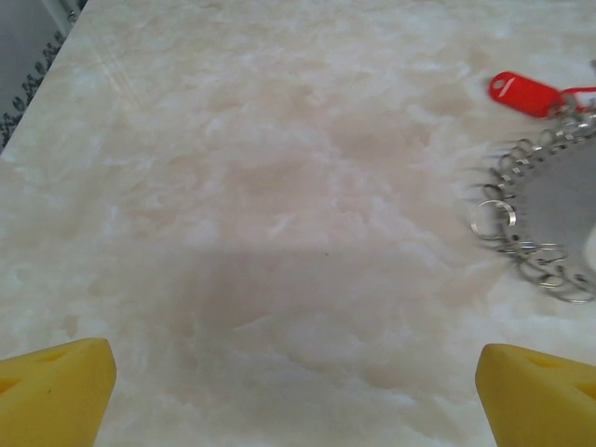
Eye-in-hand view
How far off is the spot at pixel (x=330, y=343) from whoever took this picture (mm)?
193mm

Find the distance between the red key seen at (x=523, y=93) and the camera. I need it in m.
0.254m

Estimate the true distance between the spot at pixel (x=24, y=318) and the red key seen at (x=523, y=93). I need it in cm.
35.7cm

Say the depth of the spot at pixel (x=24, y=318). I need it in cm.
21.7cm

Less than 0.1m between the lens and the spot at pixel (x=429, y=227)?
no

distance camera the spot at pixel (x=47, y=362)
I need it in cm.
7.8cm

